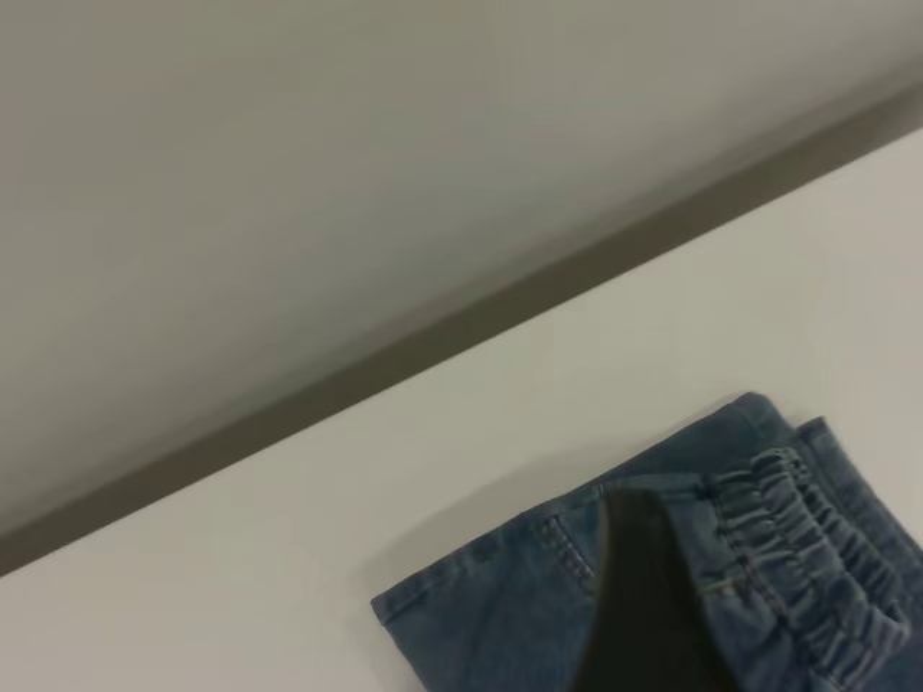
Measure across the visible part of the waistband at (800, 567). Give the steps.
Physical span ≈ 6.7 cm
Edge pixels: (762, 596), (857, 527)
Span in the image = √((857 − 762)² + (596 − 527)²) = 117 px
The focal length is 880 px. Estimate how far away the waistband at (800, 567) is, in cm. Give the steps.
Distance from the camera = focal length × physical span ÷ span in the image = 880 × 6.7 ÷ 117 = 50.4 cm
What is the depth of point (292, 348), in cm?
60.4
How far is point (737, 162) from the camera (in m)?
0.680
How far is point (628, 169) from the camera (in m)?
0.612
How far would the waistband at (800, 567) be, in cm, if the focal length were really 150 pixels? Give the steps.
Distance from the camera = focal length × physical span ÷ span in the image = 150 × 6.7 ÷ 117 = 8.6 cm
